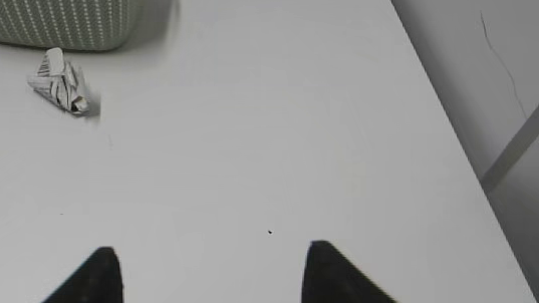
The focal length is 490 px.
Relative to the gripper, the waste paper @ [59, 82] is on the left.
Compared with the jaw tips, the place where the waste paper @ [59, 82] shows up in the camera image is higher.
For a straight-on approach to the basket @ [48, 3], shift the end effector 5.7 inches to the left and 1.3 inches up.
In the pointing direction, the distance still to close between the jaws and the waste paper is 14.1 inches.
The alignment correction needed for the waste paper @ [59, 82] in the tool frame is 5.4 inches to the left and 1.3 inches down.
